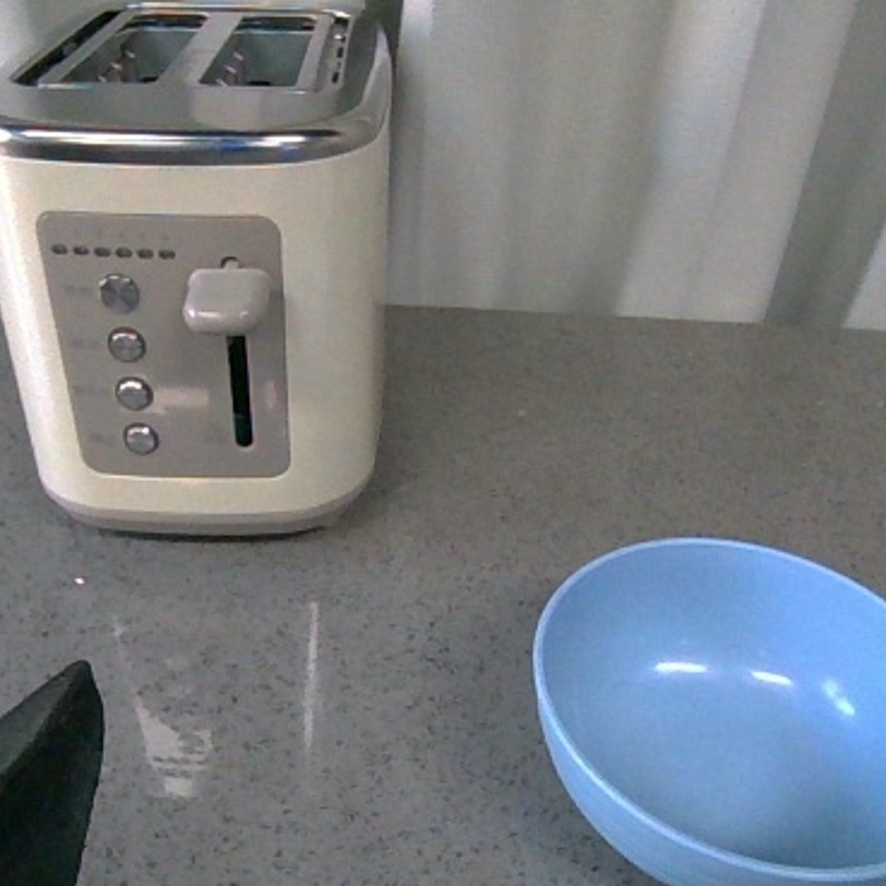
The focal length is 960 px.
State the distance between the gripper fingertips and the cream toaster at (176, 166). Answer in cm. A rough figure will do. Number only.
27

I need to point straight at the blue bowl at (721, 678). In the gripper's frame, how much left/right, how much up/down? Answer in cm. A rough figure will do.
right 11, down 16

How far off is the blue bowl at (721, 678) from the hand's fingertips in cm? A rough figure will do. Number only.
27

